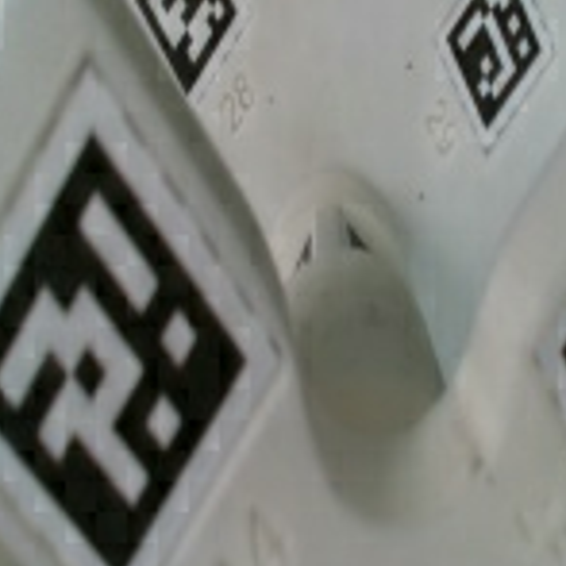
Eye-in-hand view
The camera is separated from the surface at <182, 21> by 17.3 cm.
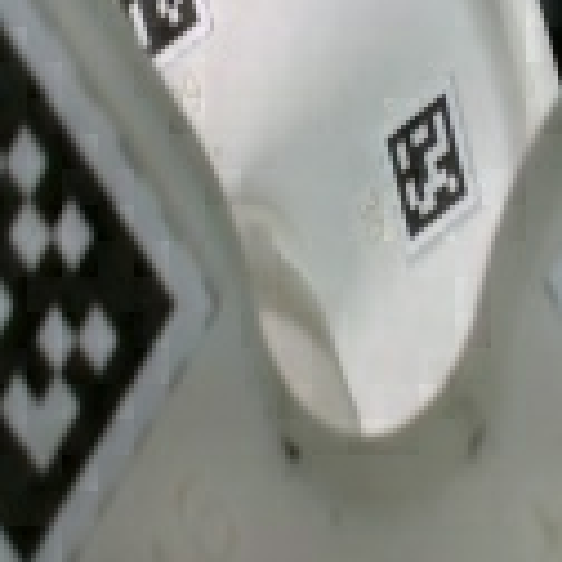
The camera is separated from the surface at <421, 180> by 22.9 cm.
